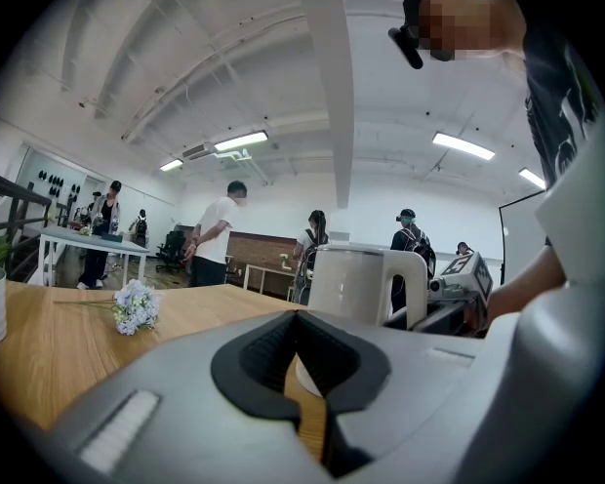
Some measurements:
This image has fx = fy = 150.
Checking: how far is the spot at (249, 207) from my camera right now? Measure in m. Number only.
4.10
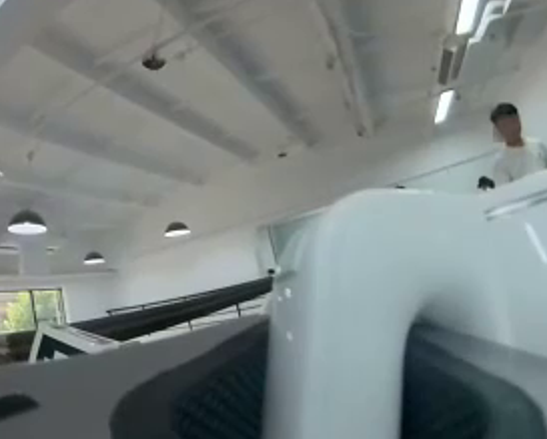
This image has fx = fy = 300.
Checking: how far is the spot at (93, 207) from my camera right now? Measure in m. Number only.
7.48
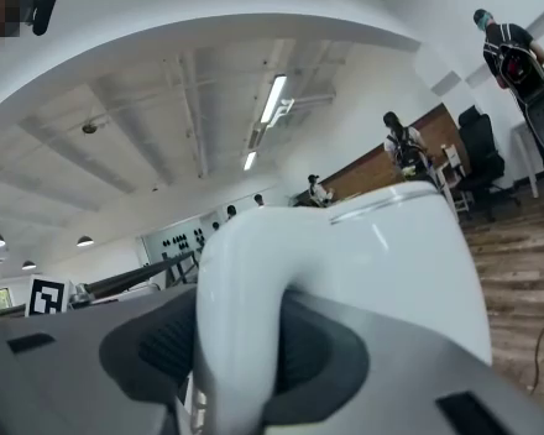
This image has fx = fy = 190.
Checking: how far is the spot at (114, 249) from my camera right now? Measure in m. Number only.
5.37
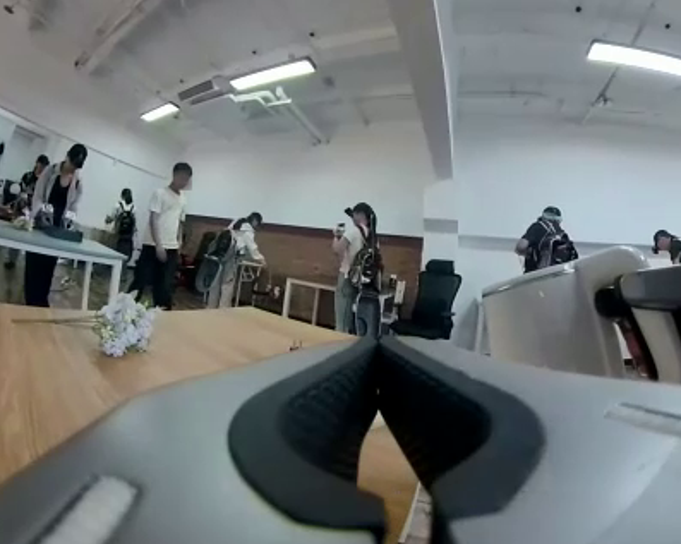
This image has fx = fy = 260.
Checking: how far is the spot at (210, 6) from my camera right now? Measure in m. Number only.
1.98
